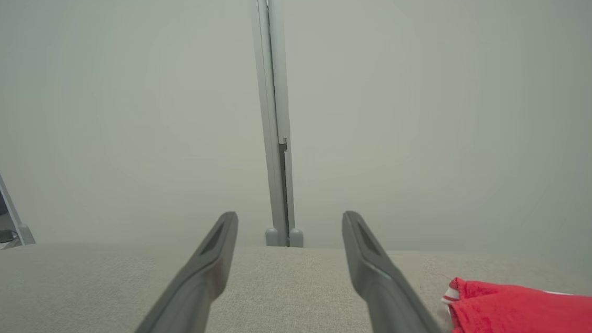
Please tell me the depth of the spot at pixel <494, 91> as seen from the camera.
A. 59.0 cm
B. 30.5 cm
A.
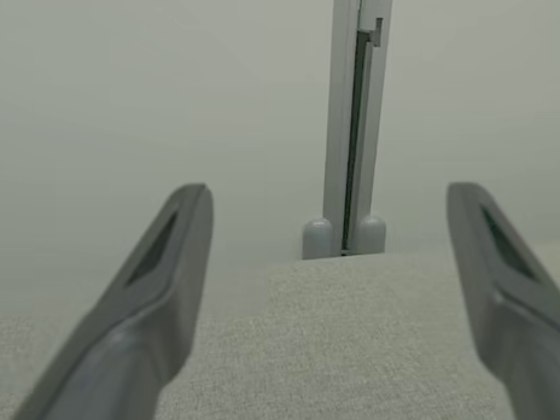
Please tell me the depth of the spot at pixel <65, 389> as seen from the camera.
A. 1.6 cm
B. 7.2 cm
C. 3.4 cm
B.
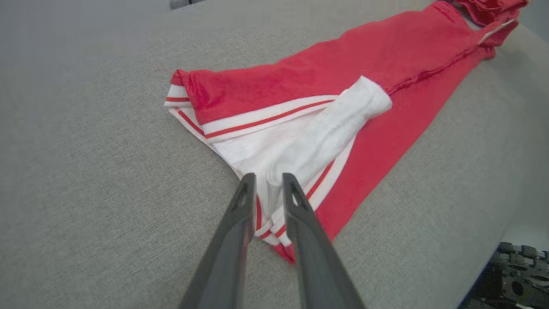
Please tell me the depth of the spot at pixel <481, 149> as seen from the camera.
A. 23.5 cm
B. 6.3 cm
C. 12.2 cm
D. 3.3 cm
A.
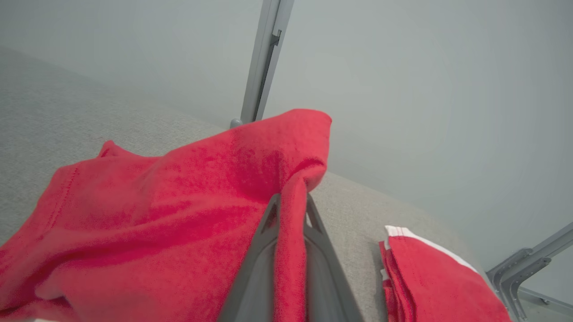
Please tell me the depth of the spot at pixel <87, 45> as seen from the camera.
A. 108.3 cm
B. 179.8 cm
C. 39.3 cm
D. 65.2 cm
D.
